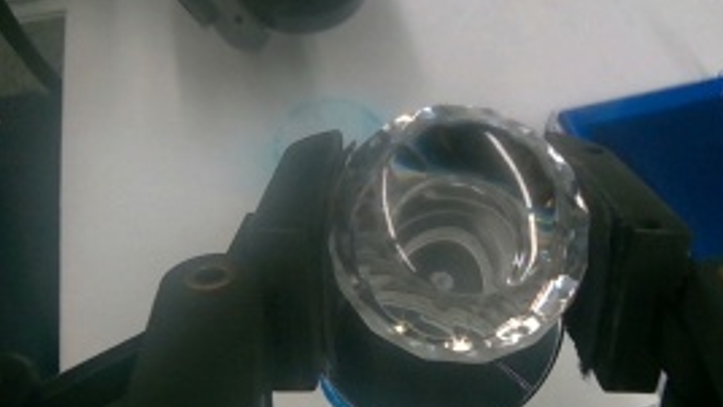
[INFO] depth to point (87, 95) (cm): 25.2
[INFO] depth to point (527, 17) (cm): 27.4
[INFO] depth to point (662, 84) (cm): 25.4
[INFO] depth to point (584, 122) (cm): 22.6
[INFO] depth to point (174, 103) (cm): 25.0
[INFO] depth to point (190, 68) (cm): 25.9
